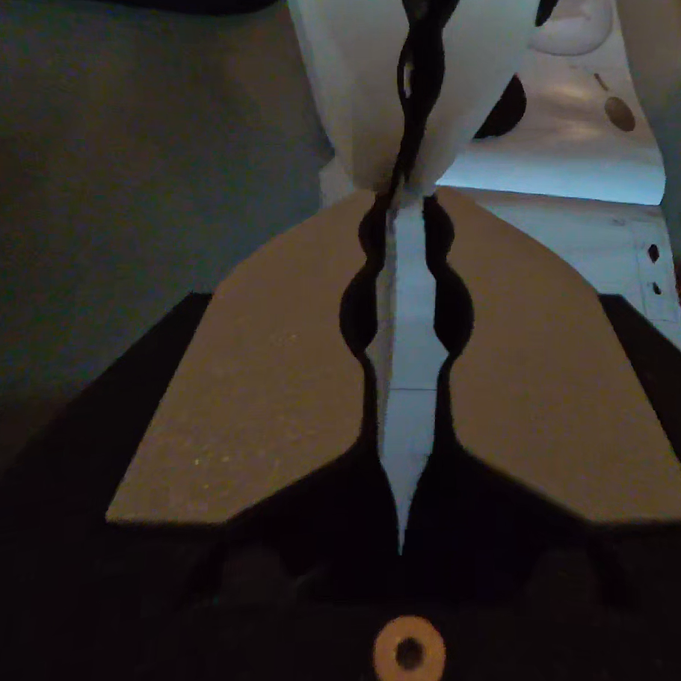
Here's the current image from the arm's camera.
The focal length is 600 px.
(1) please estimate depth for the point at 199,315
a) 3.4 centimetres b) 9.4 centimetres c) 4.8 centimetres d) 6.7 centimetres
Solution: b
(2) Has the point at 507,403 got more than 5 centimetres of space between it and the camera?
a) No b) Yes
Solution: b
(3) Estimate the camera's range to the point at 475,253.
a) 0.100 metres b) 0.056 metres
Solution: a
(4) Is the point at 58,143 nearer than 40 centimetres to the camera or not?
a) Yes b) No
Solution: a
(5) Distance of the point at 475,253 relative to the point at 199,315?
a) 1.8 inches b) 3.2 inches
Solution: a
